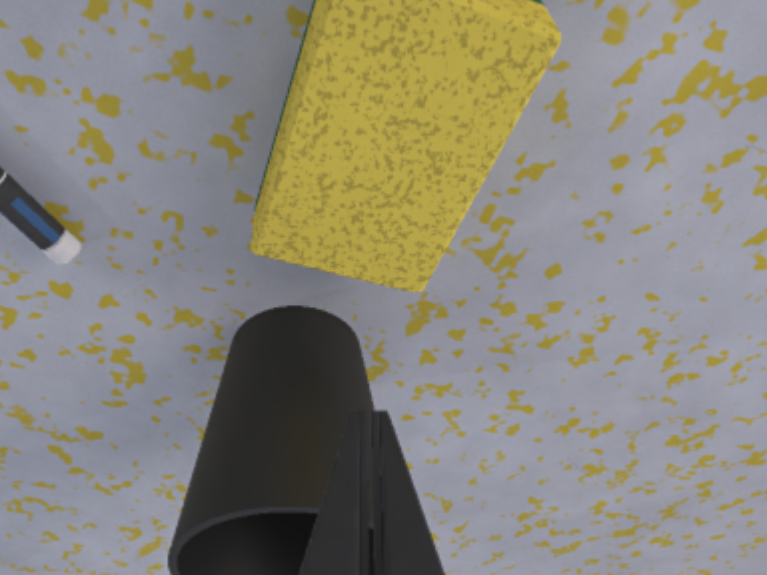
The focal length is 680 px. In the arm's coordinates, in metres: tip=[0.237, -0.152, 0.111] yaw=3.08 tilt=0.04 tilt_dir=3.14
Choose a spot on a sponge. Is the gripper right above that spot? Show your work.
Sponge: at (396, 126)
Where the gripper would land: (353, 169)
Offset right in the picture ≈ 0.013 m
Offset up in the picture ≈ 0.014 m
Picture right, in the arm's axes = (cos(yaw), sin(yaw)) = (cos(3.08), sin(3.08)) = (-0.998, 0.062)
Picture up, in the arm's axes = (-sin(yaw), cos(yaw)) = (-0.062, -0.998)
Move = offset right × picture right + offset up × picture up = 0.013 × (-0.998, 0.062) + 0.014 × (-0.062, -0.998) = (-0.014, -0.013) m
Goal = tip + move = (0.237, -0.152) + (-0.014, -0.013) = (0.223, -0.165) m
Length of the move = √((-0.014)² + (-0.013)²) = 0.019 m
Lined up (within 0.02 m)? 0.019 < 0.02, so yes
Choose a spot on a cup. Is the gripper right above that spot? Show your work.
Cup: at (270, 460)
Where the gripper would land: (353, 169)
Offset right in the picture ≈ -0.030 m
Offset up in the picture ≈ -0.069 m
Picture right, in the arm's axes = (cos(yaw), sin(yaw)) = (cos(3.08), sin(3.08)) = (-0.998, 0.062)
Picture up, in the arm's axes = (-sin(yaw), cos(yaw)) = (-0.062, -0.998)
Move = offset right × picture right + offset up × picture up = -0.030 × (-0.998, 0.062) + (-0.069) × (-0.062, -0.998) = (0.034, 0.067) m
Goal = tip + move = (0.237, -0.152) + (0.034, 0.067) = (0.271, -0.085) m
Length of the move = √(0.034² + 0.067²) = 0.075 m
Lined up (within 0.02 m)? 0.075 ≥ 0.02, so no
